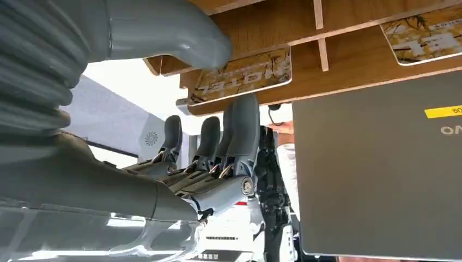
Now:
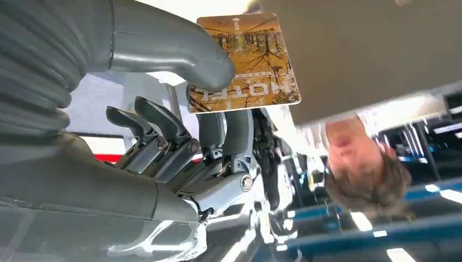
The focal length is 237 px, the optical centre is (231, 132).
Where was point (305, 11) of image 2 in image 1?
[338, 116]
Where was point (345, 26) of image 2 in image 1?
[379, 145]
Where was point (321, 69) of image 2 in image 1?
[345, 188]
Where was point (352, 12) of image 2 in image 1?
[390, 131]
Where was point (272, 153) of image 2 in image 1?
[280, 210]
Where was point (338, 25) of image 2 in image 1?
[371, 142]
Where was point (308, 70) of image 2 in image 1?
[330, 184]
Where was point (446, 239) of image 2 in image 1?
out of view
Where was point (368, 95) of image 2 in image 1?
[398, 239]
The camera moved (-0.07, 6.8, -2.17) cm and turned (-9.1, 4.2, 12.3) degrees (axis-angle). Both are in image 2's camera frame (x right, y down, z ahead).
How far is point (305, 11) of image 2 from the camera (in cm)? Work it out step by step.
Same point in image 1: (338, 116)
Lens distortion: small
Without the rotation = (338, 116) rotated by (9.1, -4.2, -12.3) degrees = (311, 58)
Disparity in y = 58 - 11 = 47 px
Pixels from centre = 58 - 132 = -74 px
Depth = (focal length * move down - pixels from centre * move ahead) / disparity = (237 * 6.8 - (-74) * (-2.17)) / 47 = (1611.6 - 160.58) / 47 = 1451.02 / 47 = 30.9 cm
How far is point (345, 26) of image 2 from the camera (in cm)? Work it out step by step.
Same point in image 1: (379, 145)
Lens distortion: small
Without the rotation = (379, 145) rotated by (9.1, -4.2, -12.3) degrees = (353, 79)
Disparity in y = 79 - 26 = 53 px
Pixels from centre = 79 - 132 = -53 px
Depth = (focal length * move down - pixels from centre * move ahead) / disparity = (237 * 6.8 - (-53) * (-2.17)) / 53 = (1611.6 - 115.01) / 53 = 1496.59 / 53 = 28.2 cm
